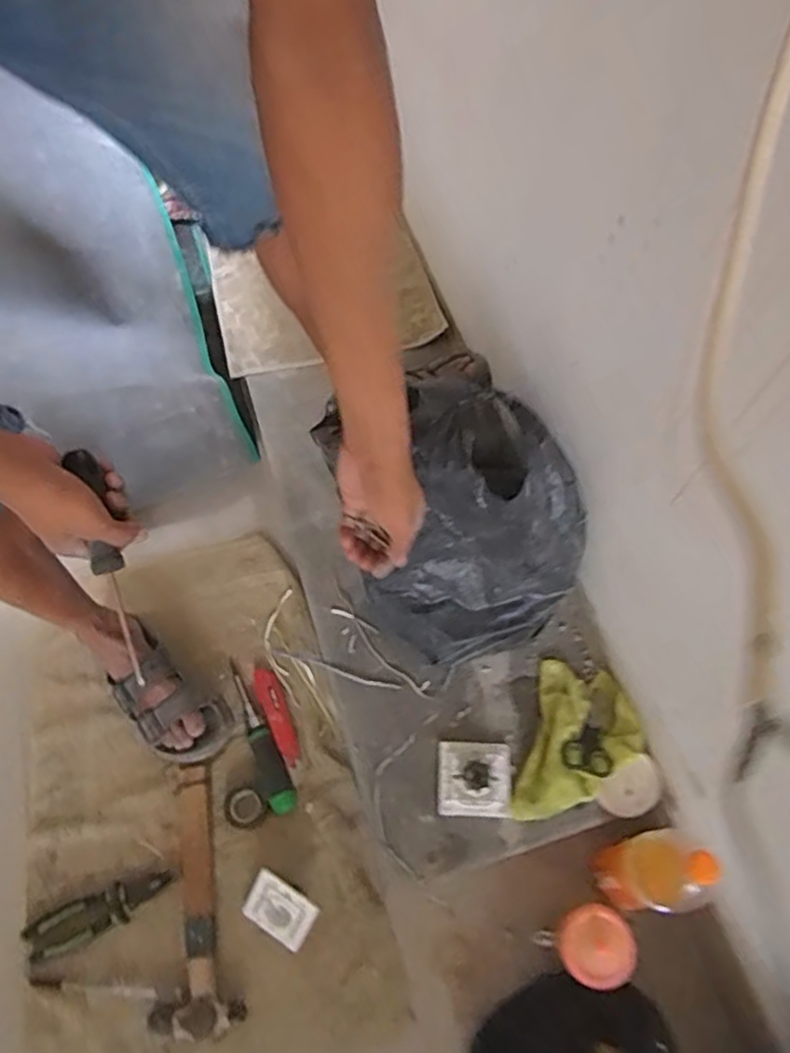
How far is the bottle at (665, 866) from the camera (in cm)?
79.9
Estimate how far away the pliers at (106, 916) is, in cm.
86.8
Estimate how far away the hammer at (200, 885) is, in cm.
87.2
